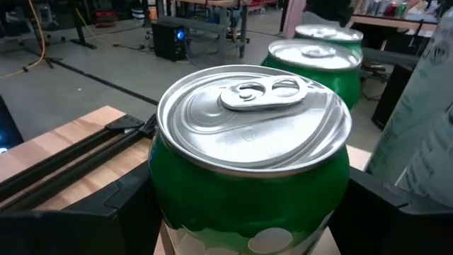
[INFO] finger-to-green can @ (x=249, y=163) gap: 5.4 centimetres
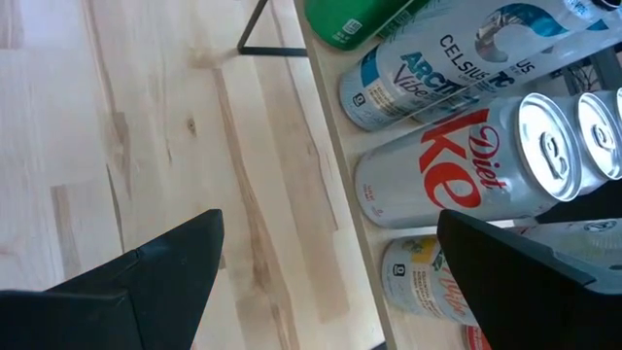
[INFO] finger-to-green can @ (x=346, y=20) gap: 18.3 centimetres
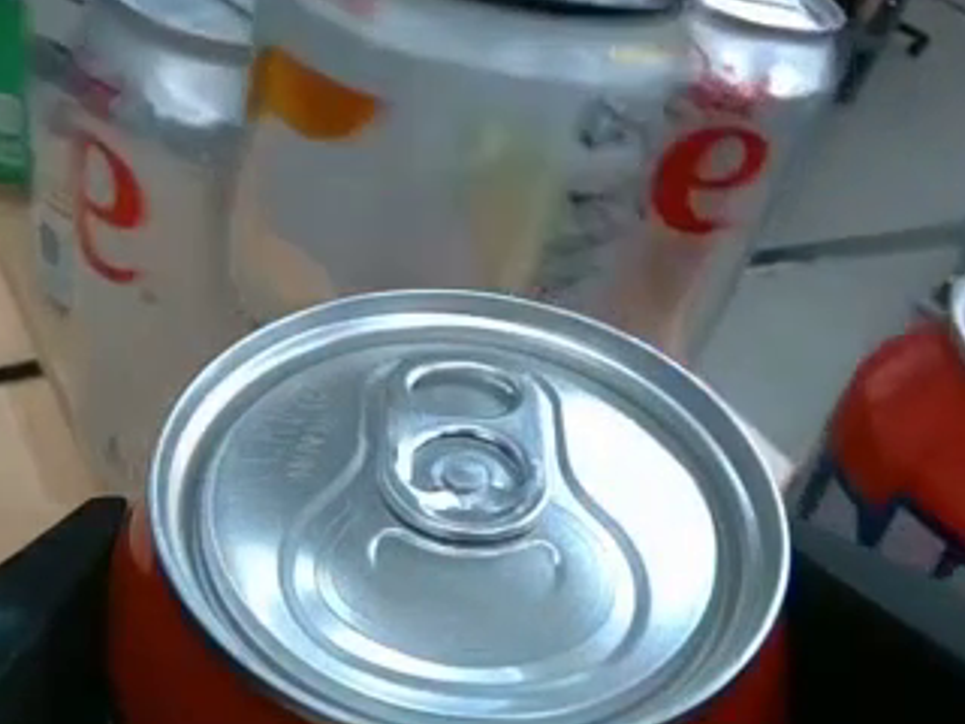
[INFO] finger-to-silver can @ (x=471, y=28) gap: 5.7 centimetres
